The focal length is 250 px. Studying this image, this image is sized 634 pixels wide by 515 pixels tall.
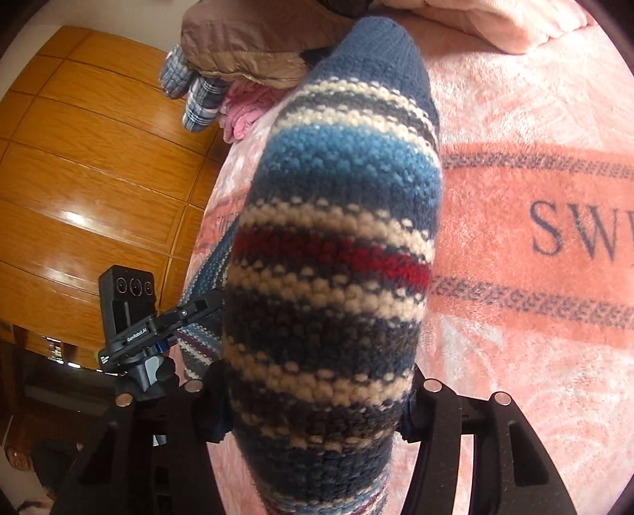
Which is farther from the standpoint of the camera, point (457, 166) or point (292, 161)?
point (457, 166)

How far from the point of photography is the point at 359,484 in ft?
0.196

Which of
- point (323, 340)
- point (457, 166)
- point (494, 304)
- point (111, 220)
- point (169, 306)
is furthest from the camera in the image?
point (169, 306)

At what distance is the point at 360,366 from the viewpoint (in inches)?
2.42

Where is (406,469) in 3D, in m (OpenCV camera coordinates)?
(0.070, 0.160, 0.132)

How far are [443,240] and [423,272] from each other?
0.130 metres

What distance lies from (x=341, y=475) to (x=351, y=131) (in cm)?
11.0

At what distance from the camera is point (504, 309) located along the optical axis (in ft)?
0.435

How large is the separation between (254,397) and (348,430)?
31mm

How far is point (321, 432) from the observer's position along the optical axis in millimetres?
60

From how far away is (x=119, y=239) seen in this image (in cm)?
127.0

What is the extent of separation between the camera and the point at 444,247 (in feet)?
0.591

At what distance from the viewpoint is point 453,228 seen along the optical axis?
17.9 centimetres

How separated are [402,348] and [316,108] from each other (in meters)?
0.081

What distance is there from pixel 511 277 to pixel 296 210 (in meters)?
0.157

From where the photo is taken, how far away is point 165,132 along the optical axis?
55.83 inches

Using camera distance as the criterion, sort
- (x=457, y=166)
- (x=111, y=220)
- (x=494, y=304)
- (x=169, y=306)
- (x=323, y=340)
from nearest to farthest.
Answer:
(x=323, y=340), (x=494, y=304), (x=457, y=166), (x=111, y=220), (x=169, y=306)

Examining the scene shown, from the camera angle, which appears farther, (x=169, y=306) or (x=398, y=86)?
(x=169, y=306)

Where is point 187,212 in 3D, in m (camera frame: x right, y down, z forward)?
(-0.916, -0.330, 1.596)

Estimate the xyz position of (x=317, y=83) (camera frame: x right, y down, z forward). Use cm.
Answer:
(0.0, -6.7, 8.0)

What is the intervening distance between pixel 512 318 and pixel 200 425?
0.182 meters

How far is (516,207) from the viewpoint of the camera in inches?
5.66

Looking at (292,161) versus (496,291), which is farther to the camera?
(496,291)
